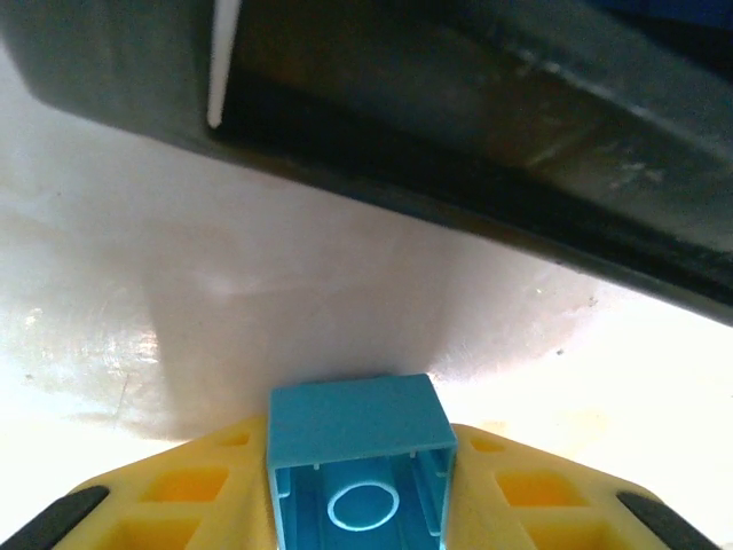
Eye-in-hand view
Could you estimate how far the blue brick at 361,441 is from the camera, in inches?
Around 2.9 inches.
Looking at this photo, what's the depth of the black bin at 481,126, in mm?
The black bin at 481,126 sits about 77 millimeters away.
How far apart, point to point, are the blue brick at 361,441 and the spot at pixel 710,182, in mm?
approx 86 millimeters
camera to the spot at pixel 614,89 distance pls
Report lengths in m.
Roughly 0.077 meters.
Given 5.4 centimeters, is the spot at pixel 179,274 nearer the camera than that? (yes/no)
No.
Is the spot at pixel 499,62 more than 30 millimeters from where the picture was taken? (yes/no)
Yes.
